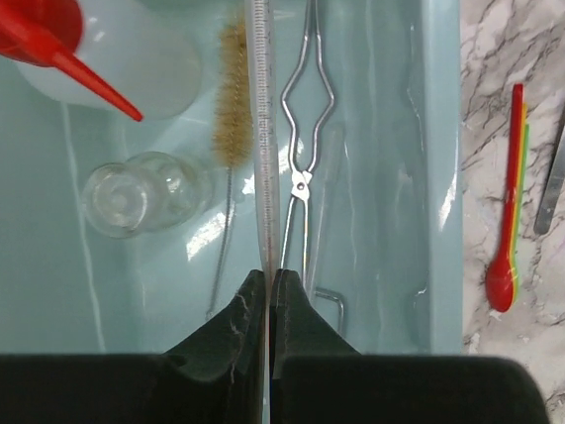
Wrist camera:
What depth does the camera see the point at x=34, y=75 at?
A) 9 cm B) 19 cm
B
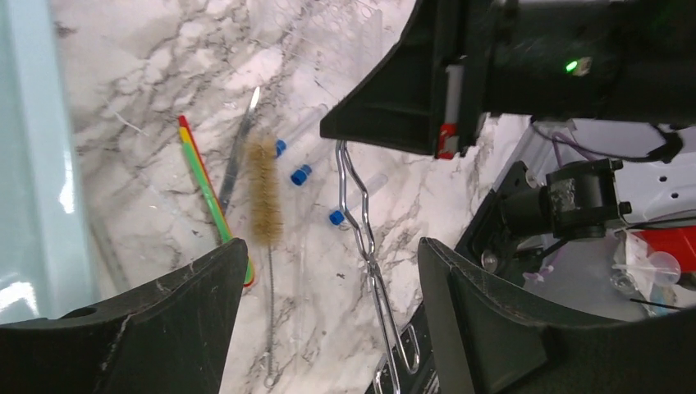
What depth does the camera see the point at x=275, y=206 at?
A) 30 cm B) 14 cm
A
